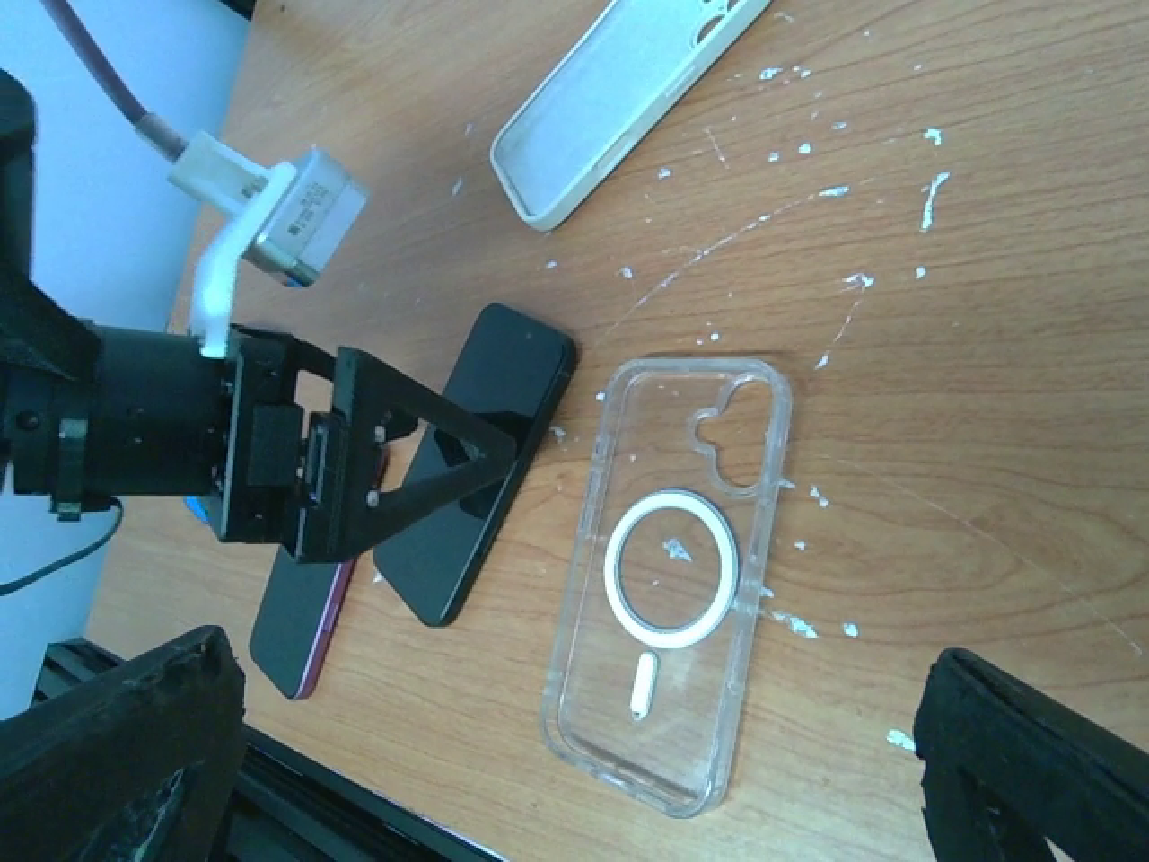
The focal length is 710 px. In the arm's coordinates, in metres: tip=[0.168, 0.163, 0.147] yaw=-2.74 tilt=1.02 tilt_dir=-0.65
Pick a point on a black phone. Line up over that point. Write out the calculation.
Black phone: pixel (512, 372)
Where the gripper would land: (900, 672)
Offset right in the picture ≈ -0.147 m
Offset up in the picture ≈ 0.132 m
Picture right, in the arm's axes = (cos(yaw), sin(yaw)) = (cos(-2.74), sin(-2.74)) = (-0.920, -0.391)
Picture up, in the arm's axes = (-sin(yaw), cos(yaw)) = (0.391, -0.920)
Move = offset right · picture right + offset up · picture up = -0.147 · (-0.920, -0.391) + 0.132 · (0.391, -0.920) = (0.187, -0.064) m
Target = tip + move = (0.168, 0.163) + (0.187, -0.064) = (0.355, 0.099) m
Distance to move = √(0.187² + (-0.064)²) = 0.198 m
Lined up to begin with (within 0.02 m)? 0.198 ≥ 0.02, so no
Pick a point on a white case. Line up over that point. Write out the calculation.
White case: pixel (649, 49)
Where the gripper would land: (900, 672)
Offset right in the picture ≈ -0.067 m
Offset up in the picture ≈ 0.274 m
Picture right, in the arm's axes = (cos(yaw), sin(yaw)) = (cos(-2.74), sin(-2.74)) = (-0.920, -0.391)
Picture up, in the arm's axes = (-sin(yaw), cos(yaw)) = (0.391, -0.920)
Move = offset right · picture right + offset up · picture up = -0.067 · (-0.920, -0.391) + 0.274 · (0.391, -0.920) = (0.169, -0.226) m
Target = tip + move = (0.168, 0.163) + (0.169, -0.226) = (0.337, -0.063) m
Distance to move = √(0.169² + (-0.226)²) = 0.282 m
Lined up to begin with (within 0.02 m)? 0.282 ≥ 0.02, so no
